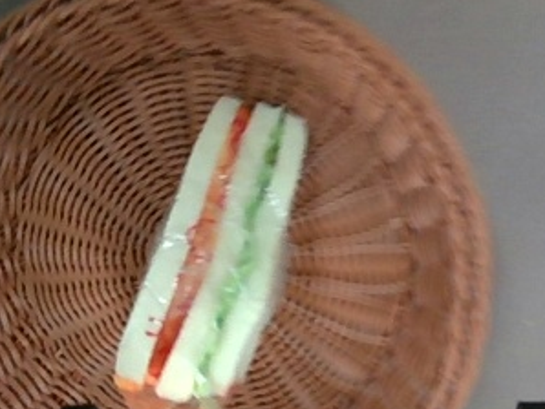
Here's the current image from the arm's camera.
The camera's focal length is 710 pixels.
Q: Is pixel (191, 185) located more distant from the camera compared to pixel (119, 327)? Answer yes or no.
A: No
Q: Who's closer to the camera, pixel (145, 367) or the basket near (363, 340)?
A: Pixel (145, 367)
Q: How far is the basket near (363, 340) from pixel (119, 327) (millimetres)? Spell it out.
A: One hundred thirty-five millimetres
